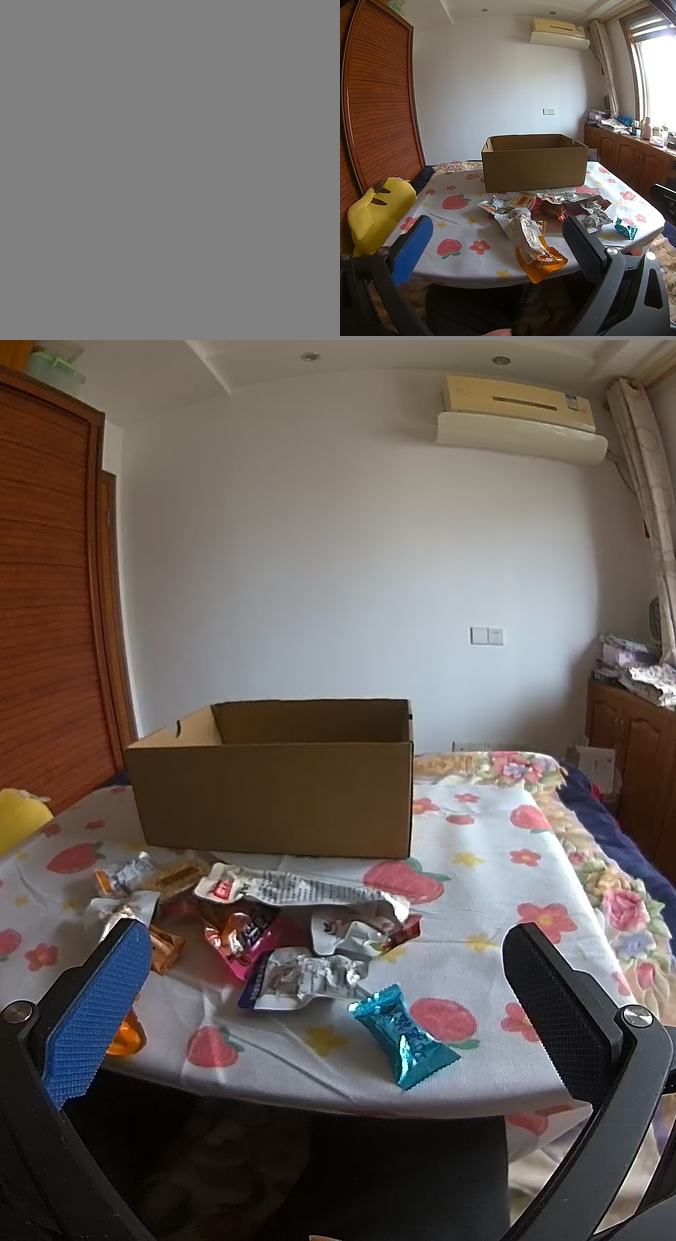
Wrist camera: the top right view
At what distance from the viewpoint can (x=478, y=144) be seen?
2.19m

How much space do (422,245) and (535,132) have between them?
2217 millimetres

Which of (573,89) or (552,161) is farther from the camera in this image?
(573,89)

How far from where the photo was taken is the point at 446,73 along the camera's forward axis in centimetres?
179.2

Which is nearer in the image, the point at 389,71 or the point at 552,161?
the point at 552,161

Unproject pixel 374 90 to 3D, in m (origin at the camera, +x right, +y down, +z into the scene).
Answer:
(-0.730, -0.444, 0.565)

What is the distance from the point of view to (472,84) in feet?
6.20

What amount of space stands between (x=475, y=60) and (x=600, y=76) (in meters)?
1.90

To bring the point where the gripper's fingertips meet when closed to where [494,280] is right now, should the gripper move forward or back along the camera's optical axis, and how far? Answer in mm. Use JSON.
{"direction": "forward", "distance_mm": 70}

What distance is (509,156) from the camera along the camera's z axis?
424 millimetres

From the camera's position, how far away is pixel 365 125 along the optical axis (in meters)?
0.54

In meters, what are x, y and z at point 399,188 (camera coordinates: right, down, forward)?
(-0.471, 0.090, 0.577)

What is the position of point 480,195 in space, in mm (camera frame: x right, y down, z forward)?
(-78, 80, 444)

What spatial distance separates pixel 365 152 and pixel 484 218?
0.70m

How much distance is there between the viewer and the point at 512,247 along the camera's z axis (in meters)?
0.26

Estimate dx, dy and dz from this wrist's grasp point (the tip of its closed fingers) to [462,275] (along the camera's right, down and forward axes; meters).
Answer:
(-0.062, 0.132, 0.073)

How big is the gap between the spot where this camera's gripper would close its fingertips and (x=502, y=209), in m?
0.23

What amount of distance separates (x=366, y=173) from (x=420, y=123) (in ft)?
5.63

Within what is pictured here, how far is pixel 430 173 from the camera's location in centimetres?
113.0

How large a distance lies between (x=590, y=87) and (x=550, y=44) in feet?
2.89

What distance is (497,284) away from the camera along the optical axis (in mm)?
200

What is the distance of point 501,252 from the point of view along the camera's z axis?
0.25 m

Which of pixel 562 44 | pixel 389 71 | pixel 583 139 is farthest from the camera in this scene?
pixel 583 139

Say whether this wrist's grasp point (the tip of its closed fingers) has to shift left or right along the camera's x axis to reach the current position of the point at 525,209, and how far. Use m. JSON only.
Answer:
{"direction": "right", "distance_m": 0.044}

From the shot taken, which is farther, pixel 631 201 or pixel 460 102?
pixel 460 102

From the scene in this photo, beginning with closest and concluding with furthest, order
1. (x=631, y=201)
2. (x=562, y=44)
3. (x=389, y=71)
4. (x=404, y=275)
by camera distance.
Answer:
(x=404, y=275)
(x=631, y=201)
(x=389, y=71)
(x=562, y=44)

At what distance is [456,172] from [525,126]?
1696 mm
